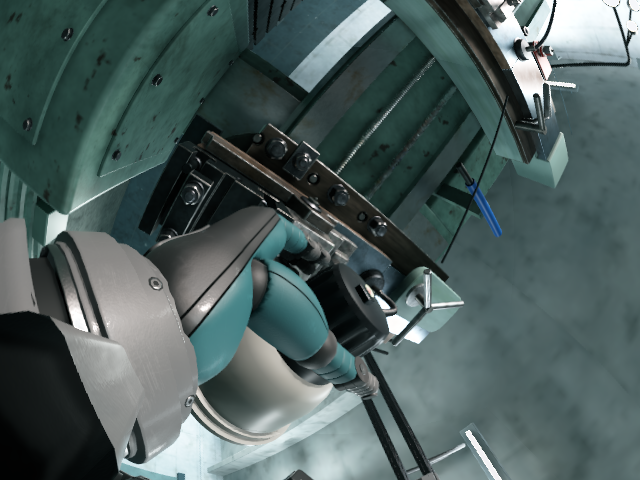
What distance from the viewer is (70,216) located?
1503 millimetres

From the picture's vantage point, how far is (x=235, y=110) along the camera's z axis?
83.4 cm

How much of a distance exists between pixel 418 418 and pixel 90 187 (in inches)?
96.11

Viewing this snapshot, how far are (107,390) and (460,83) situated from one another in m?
1.00

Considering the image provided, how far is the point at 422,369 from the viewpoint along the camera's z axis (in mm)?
1872

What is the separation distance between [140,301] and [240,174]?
0.38 meters

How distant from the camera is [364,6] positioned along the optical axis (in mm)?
2471

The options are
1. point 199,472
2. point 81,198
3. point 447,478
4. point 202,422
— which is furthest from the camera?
point 199,472

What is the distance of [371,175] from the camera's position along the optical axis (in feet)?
2.63

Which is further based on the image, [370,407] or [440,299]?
[370,407]

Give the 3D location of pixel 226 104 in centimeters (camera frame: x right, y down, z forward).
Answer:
(-36.3, -52.6, 81.4)

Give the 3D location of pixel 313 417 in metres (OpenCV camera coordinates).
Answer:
(-0.068, 1.853, 2.123)

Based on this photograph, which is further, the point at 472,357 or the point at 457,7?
the point at 472,357

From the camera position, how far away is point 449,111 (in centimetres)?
76.0

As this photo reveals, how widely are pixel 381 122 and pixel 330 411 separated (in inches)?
100.68

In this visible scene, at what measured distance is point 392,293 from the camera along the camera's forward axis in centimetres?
69.7

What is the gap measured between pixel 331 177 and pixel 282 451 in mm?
3554

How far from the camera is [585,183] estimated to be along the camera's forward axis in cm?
124.3

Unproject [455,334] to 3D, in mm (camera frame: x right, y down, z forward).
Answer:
(1172, 817, 1812)

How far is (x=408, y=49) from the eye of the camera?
62.7cm

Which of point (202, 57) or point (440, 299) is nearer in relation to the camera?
point (202, 57)

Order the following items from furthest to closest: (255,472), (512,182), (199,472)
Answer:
(199,472) > (255,472) > (512,182)

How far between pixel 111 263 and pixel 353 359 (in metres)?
0.12
